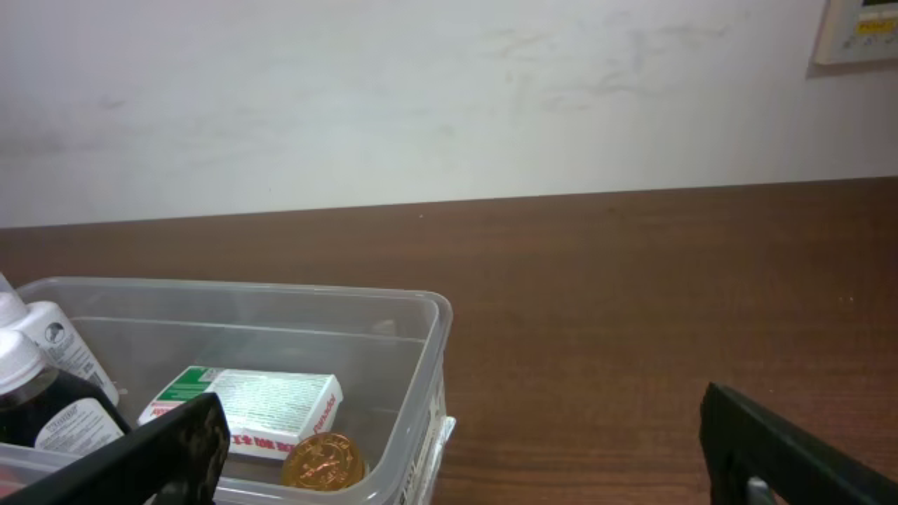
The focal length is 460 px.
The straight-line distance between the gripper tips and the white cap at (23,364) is 270 mm.
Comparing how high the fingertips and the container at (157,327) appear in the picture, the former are lower.
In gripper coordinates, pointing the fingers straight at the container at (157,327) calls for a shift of 213 mm left and 119 mm down.
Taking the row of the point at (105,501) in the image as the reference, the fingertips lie above it.
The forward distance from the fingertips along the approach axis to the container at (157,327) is 206 mm.
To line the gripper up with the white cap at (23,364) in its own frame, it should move 226 mm left and 84 mm down.
